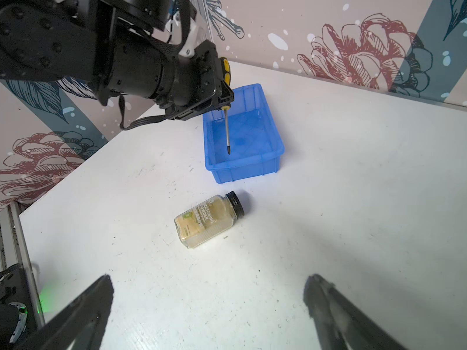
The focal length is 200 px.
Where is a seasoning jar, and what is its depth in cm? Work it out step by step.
Position in the image: (209, 222)
Edges: (178, 235), (240, 202)
Size in pixels = √((240 - 178)² + (235 - 202)²) = 70 px
True size ≈ 10.5 cm
Depth = focal length × true size / size in pixels = 200 × 10.5 / 70 = 30.0 cm
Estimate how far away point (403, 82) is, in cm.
40.5
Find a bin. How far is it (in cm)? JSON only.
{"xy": [247, 169], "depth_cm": 34.8}
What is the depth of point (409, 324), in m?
0.215
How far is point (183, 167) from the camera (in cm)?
42.9
